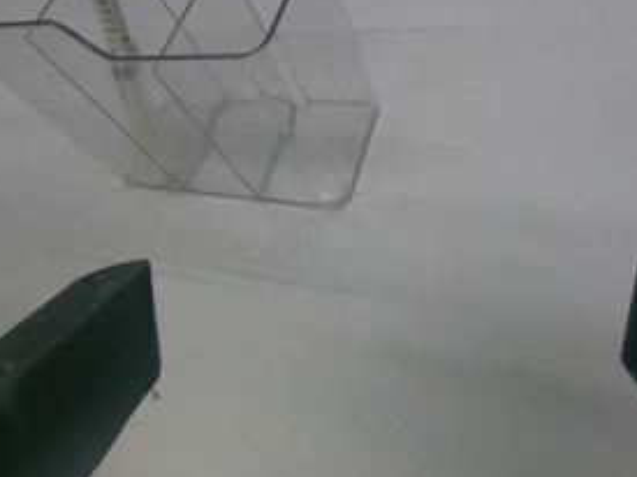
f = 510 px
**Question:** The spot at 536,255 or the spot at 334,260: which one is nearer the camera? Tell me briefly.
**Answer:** The spot at 536,255 is the nearer one.

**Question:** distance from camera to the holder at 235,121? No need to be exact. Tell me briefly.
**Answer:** Close to 17 centimeters.

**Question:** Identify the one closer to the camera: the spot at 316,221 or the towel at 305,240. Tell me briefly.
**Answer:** I'd need a view that shows the towel, and this one doesn't.

